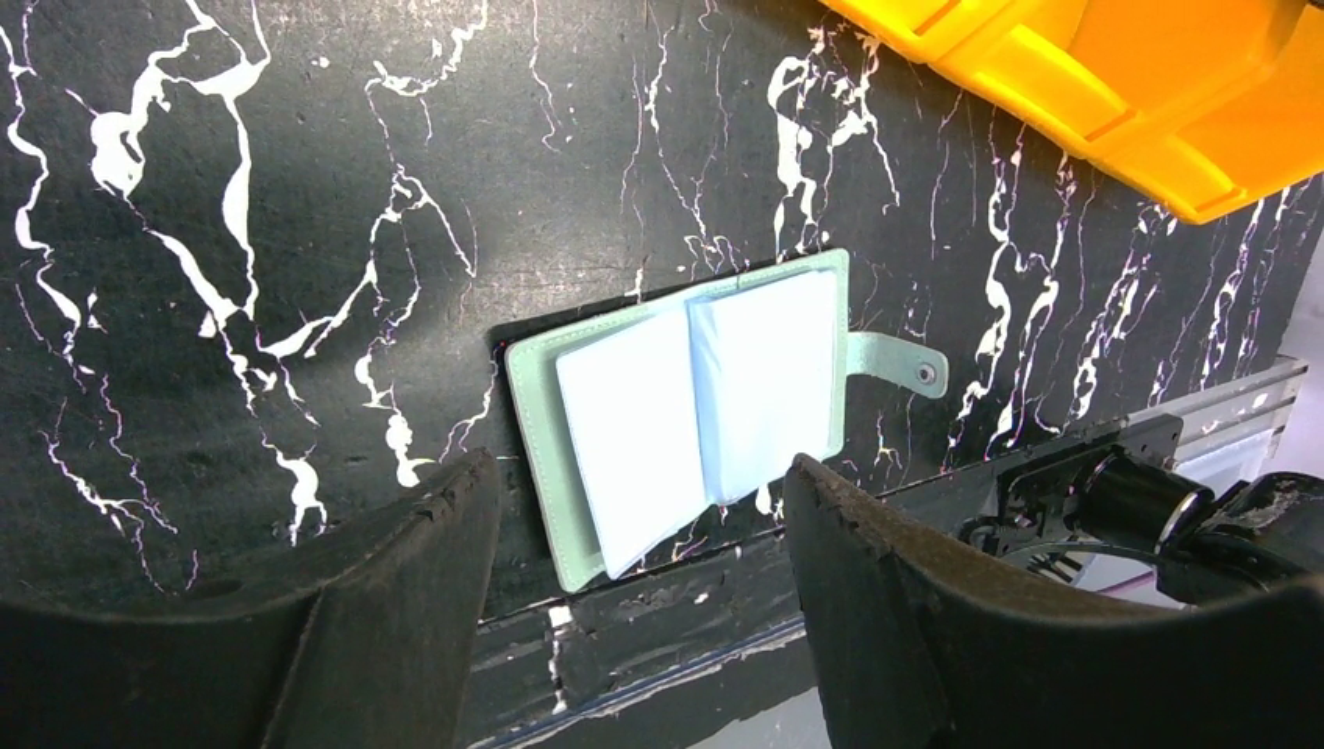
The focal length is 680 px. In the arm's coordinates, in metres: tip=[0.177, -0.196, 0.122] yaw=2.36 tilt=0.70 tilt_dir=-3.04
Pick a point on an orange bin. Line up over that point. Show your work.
Orange bin: at (1170, 86)
Where the gripper would land: (507, 346)
Offset right in the image ≈ 0.268 m
Offset up in the image ≈ 0.087 m
Image right, in the arm's axes = (cos(yaw), sin(yaw)) = (cos(2.36), sin(2.36)) = (-0.710, 0.704)
Image up, in the arm's axes = (-sin(yaw), cos(yaw)) = (-0.704, -0.710)
Move = offset right × image right + offset up × image up = 0.268 × (-0.710, 0.704) + 0.087 × (-0.704, -0.710) = (-0.252, 0.127) m
Goal = tip + move = (0.177, -0.196) + (-0.252, 0.127) = (-0.075, -0.069) m
Distance to move = √((-0.252)² + 0.127²) = 0.282 m
Already lined up (within 0.02 m)? 0.282 ≥ 0.02, so no
